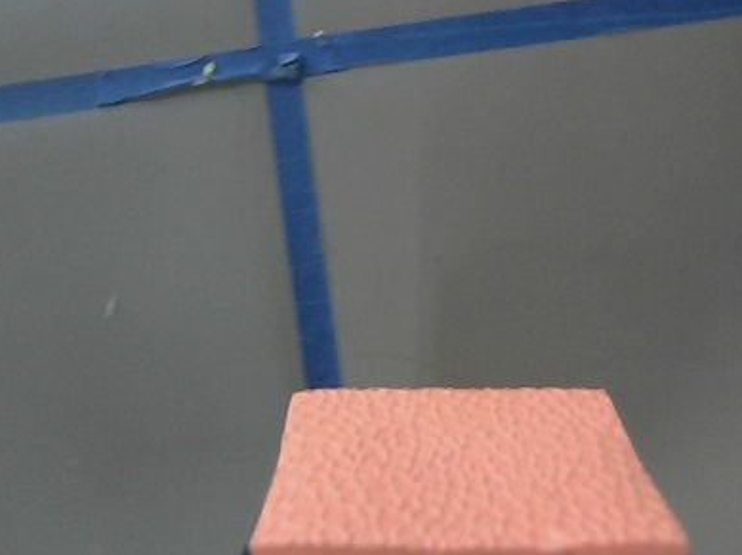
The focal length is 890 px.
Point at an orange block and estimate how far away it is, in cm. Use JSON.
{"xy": [453, 533], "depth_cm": 12.7}
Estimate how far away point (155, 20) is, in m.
0.237
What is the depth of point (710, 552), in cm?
22.9
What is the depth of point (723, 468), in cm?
22.8
